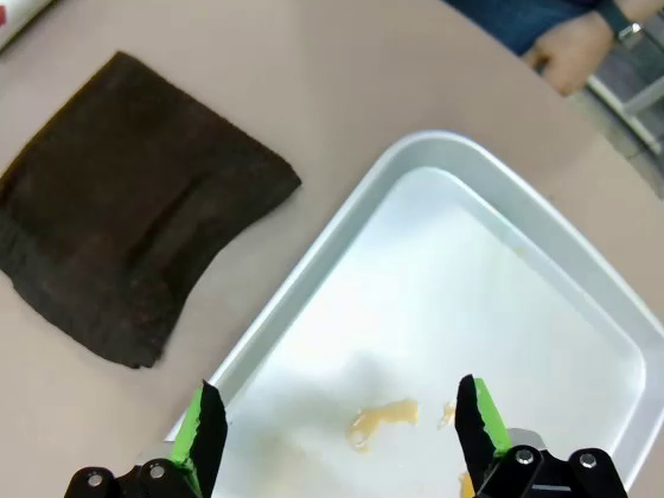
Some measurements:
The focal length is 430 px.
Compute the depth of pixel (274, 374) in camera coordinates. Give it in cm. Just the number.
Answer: 23.8
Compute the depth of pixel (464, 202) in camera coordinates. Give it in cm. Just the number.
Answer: 27.7
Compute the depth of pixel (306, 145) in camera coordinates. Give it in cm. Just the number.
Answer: 27.1
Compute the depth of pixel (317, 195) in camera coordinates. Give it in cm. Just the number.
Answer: 26.5
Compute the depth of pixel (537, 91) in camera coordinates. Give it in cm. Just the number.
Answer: 31.3
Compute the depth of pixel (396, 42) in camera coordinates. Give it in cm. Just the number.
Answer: 30.0
